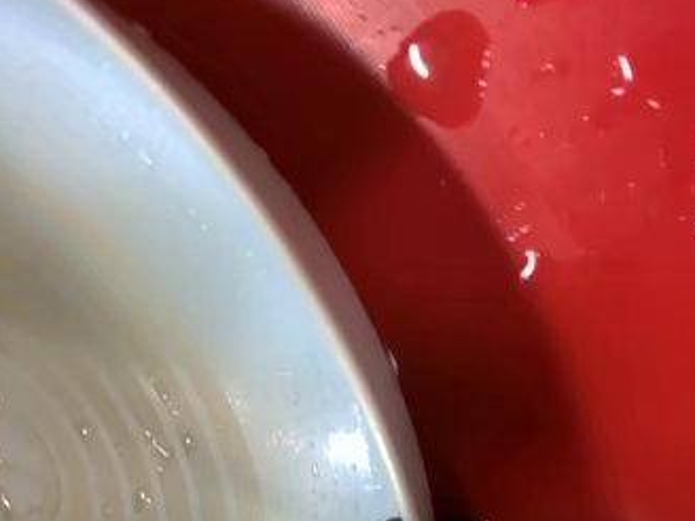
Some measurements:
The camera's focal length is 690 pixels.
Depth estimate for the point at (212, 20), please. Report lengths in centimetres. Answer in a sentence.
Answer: The estimated depth of the point at (212, 20) from the camera is 8.8 cm.
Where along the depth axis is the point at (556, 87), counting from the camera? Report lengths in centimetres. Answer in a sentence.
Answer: The estimated depth of the point at (556, 87) from the camera is 7.2 cm.
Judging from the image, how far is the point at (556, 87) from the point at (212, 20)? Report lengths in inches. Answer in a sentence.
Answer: The actual distance between the point at (556, 87) and the point at (212, 20) is close to 1.7 in.
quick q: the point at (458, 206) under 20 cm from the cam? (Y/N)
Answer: Y.
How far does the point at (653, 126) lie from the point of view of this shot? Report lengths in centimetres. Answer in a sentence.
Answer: In camera coordinates, the point at (653, 126) has a depth of 6.8 cm.
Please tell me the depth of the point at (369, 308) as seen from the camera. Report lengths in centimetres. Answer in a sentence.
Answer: The distance from the camera to the point at (369, 308) is 9.0 cm.
